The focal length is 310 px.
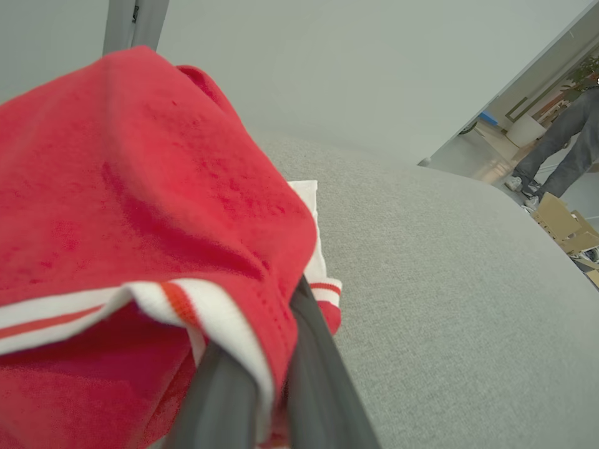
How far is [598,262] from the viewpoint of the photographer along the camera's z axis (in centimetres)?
149.8

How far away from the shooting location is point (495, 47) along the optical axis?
0.796 m

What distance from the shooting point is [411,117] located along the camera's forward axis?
0.886m

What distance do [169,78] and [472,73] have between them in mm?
935

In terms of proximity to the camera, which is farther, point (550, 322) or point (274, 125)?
point (274, 125)

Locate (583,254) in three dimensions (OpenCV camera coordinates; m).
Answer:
(1.329, 0.139, 1.549)

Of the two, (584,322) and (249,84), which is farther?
(249,84)

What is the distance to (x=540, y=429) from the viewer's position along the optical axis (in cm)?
25.8

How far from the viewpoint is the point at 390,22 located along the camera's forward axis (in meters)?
0.610

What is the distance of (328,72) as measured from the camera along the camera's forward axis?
0.643 m

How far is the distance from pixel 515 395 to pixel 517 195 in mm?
2527

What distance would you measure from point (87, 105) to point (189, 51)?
0.443 meters

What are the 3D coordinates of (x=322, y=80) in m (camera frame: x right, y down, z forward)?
(0.048, -0.305, 0.651)

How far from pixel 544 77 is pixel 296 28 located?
4.013 meters

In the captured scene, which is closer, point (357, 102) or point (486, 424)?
point (486, 424)

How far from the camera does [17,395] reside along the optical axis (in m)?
0.084

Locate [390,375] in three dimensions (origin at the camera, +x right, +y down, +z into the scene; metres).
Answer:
(0.059, 0.099, 0.207)

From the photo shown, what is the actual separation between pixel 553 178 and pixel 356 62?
2117 millimetres

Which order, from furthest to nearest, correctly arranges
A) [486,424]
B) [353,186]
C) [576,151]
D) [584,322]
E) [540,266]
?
1. [576,151]
2. [540,266]
3. [584,322]
4. [353,186]
5. [486,424]

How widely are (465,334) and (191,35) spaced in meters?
0.543

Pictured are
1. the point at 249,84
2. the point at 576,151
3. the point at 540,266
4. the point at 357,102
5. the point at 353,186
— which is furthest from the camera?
the point at 576,151

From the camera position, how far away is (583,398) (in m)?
0.329

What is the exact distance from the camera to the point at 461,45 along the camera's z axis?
2.434ft
